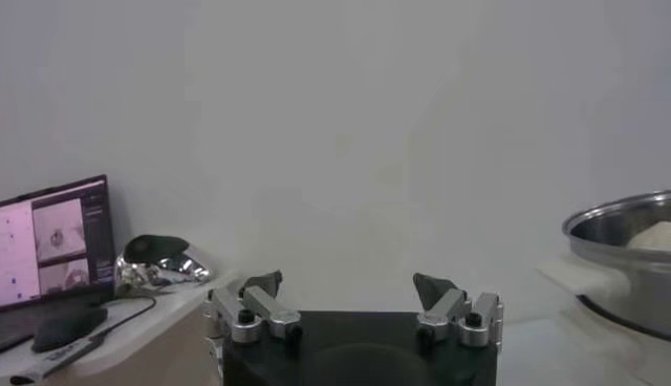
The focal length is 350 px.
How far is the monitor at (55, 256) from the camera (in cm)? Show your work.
True size ~ 25.8 cm
Edge pixels: (45, 190), (61, 296)
Size in pixels = sqrt((61 - 45)**2 + (296 - 190)**2) = 107 px
Distance = focal length * true size / size in pixels = 350 * 25.8 / 107 = 84.4 cm
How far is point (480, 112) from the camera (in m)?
0.661
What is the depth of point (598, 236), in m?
0.435
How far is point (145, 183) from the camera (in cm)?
79.7
